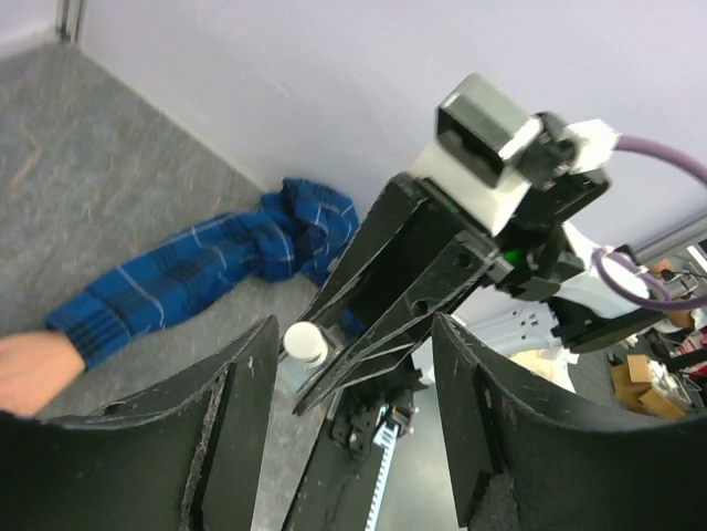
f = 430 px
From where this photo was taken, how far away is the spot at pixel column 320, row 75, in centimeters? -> 71.0 cm
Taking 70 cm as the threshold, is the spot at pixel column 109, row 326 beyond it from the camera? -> no
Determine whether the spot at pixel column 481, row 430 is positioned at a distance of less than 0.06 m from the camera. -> no
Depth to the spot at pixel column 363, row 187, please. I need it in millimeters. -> 826 mm
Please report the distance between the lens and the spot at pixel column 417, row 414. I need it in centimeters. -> 76.8 cm
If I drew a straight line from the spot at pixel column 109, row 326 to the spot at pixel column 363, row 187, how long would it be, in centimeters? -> 49.4 cm
